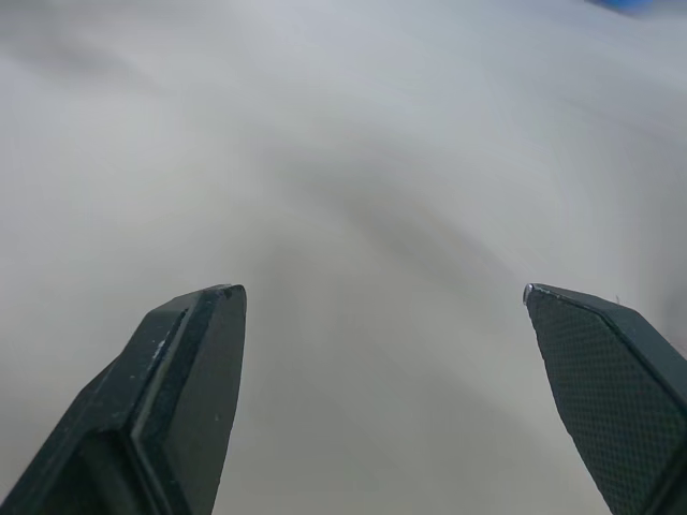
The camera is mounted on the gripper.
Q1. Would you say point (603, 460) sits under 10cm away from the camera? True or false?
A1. true

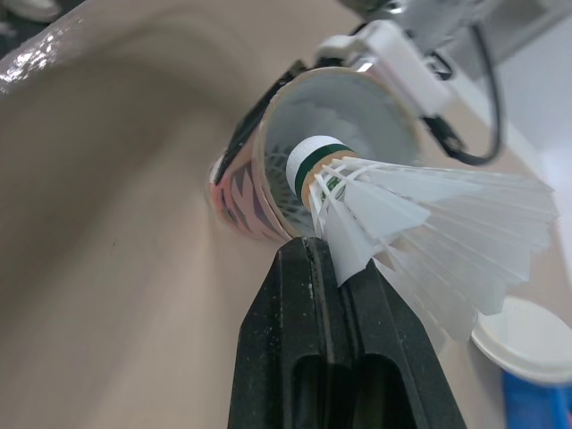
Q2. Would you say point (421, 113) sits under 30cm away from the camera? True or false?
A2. true

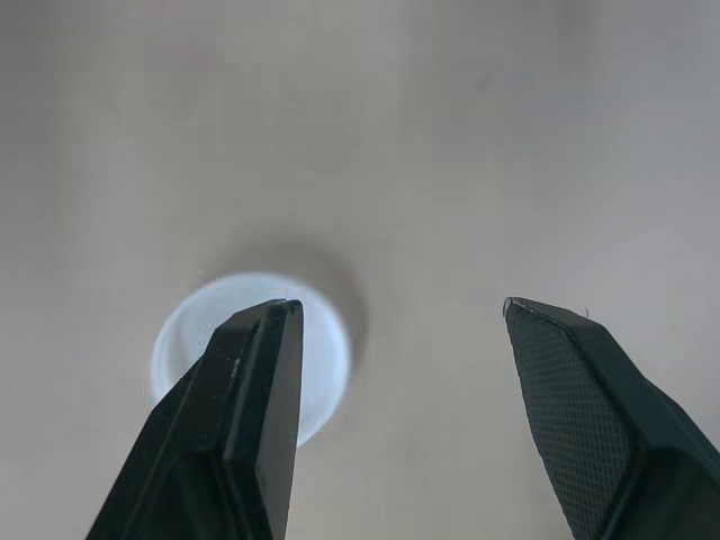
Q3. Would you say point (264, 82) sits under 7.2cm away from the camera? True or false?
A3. false

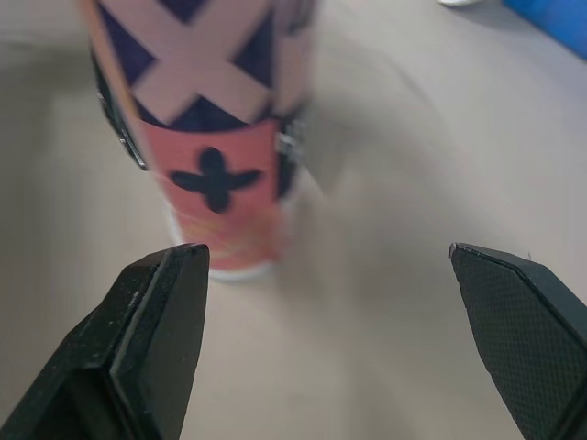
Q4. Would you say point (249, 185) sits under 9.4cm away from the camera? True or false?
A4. false

